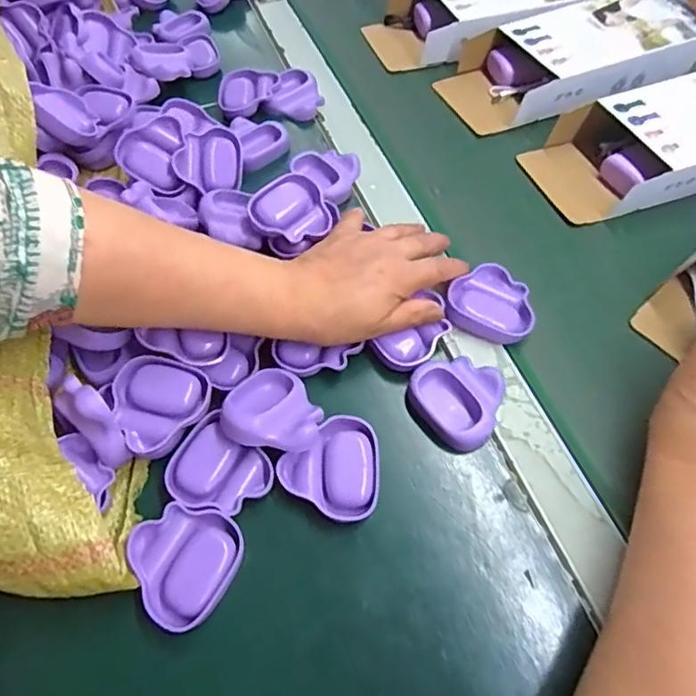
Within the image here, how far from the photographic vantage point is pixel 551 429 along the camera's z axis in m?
0.390

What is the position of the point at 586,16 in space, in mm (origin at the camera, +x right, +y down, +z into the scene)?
(235, -328, 539)

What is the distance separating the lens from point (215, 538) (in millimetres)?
336

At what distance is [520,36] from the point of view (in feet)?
1.728

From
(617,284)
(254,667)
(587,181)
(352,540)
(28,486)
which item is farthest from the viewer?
(587,181)

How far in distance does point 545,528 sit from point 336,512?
5.02 inches

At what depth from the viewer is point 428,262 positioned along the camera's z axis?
402mm

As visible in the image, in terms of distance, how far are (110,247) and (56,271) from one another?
0.103ft

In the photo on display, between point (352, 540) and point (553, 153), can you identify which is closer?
point (352, 540)

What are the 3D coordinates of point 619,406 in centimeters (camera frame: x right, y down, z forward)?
(18.7, 3.8, 40.9)

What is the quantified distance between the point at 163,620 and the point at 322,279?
0.220 meters

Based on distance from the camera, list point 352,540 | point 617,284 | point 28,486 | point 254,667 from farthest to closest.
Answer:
point 617,284 > point 352,540 > point 254,667 > point 28,486

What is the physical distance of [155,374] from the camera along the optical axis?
0.367 m

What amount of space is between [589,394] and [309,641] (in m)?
0.252

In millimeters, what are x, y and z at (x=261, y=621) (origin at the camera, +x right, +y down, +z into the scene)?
(-52, 157, 338)

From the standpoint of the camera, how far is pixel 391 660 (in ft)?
1.071

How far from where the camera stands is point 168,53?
526 millimetres

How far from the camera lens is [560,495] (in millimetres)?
370

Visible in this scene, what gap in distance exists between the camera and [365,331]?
38.1cm

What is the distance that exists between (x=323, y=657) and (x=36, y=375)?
24.1 centimetres

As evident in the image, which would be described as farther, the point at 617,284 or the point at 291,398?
the point at 617,284

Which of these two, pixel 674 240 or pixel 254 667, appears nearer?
pixel 254 667

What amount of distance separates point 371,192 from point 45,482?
1.115 ft
